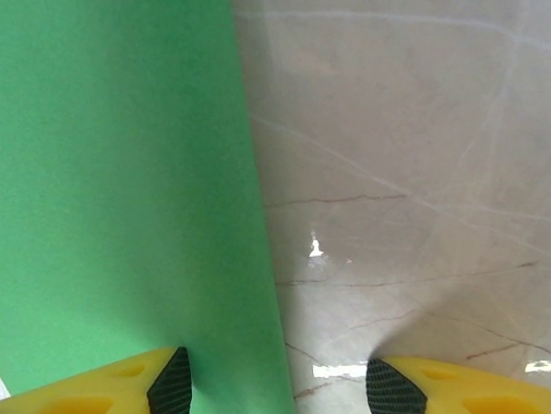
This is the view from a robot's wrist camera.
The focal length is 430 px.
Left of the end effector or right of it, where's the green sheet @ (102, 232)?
left
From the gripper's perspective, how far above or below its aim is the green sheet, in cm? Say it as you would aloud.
up three centimetres
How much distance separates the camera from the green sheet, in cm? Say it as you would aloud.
nine centimetres
